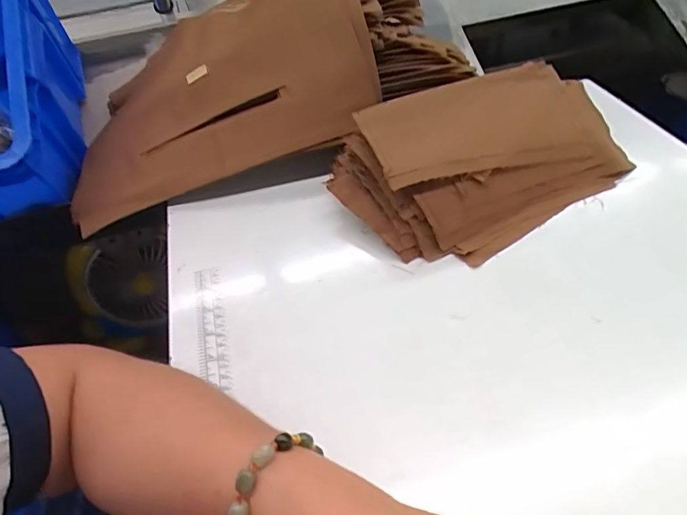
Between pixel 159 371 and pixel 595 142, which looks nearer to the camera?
pixel 159 371

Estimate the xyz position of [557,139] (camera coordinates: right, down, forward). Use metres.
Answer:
(0.200, -0.111, 0.460)

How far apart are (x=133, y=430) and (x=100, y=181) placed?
0.348m

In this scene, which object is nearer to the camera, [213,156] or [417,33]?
[213,156]

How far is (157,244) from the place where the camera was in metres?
0.750

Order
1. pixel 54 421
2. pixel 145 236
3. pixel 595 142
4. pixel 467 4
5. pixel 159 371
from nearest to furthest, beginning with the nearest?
pixel 54 421 < pixel 159 371 < pixel 595 142 < pixel 145 236 < pixel 467 4

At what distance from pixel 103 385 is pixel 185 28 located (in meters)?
0.611

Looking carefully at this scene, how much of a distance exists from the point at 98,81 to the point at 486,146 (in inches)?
23.87

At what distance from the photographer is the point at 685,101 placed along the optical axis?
1205mm

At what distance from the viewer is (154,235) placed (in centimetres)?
73.3

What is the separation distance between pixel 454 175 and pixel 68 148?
48.7 centimetres

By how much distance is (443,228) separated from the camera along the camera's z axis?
0.424 m

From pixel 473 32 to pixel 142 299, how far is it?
0.736 meters

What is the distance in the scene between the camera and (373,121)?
45.9 cm

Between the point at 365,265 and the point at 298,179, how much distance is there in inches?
5.48

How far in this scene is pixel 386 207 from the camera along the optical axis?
0.440m

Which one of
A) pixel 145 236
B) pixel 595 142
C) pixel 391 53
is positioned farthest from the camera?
pixel 145 236

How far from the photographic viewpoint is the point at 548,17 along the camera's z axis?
89.1 centimetres

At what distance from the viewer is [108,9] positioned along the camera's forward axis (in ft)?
2.514

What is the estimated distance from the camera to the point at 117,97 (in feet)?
2.244

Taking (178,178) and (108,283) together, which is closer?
(178,178)

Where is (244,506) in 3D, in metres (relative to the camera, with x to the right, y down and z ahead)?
(-0.047, 0.119, 0.227)

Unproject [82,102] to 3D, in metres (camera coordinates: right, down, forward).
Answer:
(-0.382, -0.227, 0.688)
